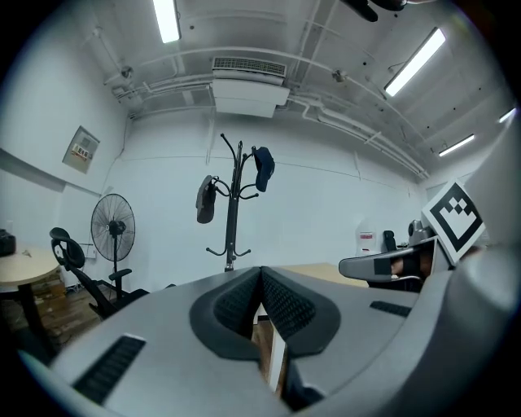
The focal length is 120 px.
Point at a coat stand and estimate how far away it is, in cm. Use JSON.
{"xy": [234, 204], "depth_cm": 70.2}
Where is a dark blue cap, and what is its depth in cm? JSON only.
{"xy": [262, 167], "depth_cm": 68.5}
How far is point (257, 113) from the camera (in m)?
1.715
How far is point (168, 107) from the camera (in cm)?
158.1
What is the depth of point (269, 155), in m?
0.711
